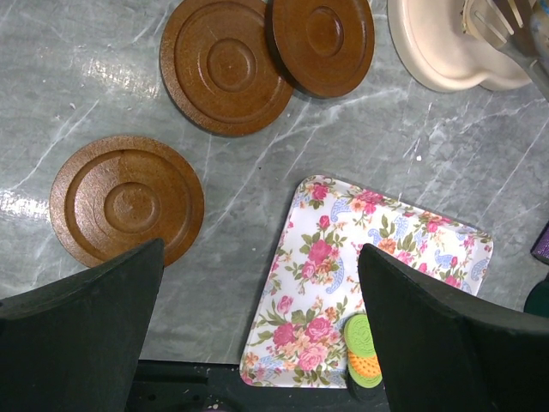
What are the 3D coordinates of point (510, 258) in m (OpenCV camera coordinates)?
(0.337, 0.072, 0.471)

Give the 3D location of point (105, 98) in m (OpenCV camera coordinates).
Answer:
(-0.123, -0.081, 0.244)

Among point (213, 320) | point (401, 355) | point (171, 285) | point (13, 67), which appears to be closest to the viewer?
point (401, 355)

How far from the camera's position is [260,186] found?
0.998 feet

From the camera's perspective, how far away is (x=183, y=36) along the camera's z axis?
0.806 ft

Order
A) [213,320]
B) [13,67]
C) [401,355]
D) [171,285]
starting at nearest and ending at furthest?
1. [401,355]
2. [13,67]
3. [171,285]
4. [213,320]

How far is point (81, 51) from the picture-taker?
0.233 meters

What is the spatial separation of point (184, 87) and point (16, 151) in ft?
0.409

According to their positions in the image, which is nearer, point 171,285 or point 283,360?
point 171,285

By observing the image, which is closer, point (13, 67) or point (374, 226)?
point (13, 67)

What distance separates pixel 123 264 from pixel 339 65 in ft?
0.840

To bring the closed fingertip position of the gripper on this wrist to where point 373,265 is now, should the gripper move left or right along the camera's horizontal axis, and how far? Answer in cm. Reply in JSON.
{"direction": "right", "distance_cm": 4.4}

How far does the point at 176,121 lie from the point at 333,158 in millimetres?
150

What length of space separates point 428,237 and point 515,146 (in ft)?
0.577

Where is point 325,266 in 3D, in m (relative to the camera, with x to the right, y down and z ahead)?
(0.054, 0.060, 0.345)

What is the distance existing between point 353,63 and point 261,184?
5.41 inches

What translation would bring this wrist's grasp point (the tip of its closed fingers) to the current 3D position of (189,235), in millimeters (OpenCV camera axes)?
(-64, 5, 130)

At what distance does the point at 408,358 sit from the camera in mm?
93

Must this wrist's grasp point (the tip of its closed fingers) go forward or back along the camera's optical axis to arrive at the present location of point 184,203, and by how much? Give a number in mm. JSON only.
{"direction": "forward", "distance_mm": 124}

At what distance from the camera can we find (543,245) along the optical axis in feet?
1.558

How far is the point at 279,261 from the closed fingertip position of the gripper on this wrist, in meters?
0.177

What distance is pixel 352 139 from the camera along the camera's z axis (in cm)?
33.2

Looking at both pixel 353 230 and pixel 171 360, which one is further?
pixel 353 230

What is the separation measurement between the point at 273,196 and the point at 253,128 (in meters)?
0.065

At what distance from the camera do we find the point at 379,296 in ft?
0.389

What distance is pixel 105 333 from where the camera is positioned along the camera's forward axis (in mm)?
98

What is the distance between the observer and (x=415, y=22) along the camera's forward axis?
321mm
